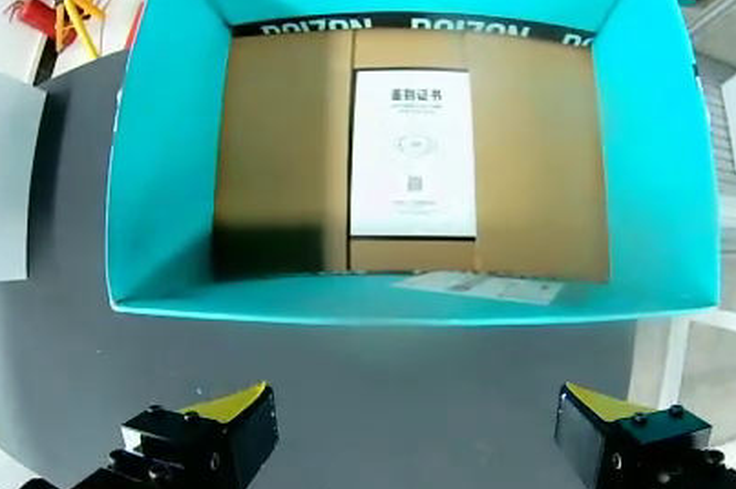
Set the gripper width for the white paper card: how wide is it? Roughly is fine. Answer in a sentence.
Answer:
In reality, the white paper card is 112mm wide.
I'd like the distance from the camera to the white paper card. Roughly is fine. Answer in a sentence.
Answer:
Relative to the camera, the white paper card sits at a depth of 344mm.
